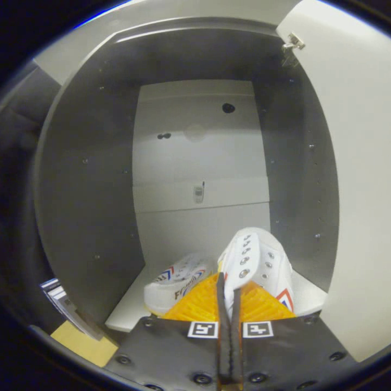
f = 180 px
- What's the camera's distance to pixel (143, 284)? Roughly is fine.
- about 31 cm
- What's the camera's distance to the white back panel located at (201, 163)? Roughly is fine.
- about 44 cm
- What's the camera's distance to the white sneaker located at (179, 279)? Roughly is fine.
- about 25 cm
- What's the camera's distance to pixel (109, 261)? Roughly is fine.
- about 27 cm
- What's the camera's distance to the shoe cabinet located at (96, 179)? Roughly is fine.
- about 27 cm
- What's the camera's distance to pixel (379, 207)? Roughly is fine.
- about 10 cm
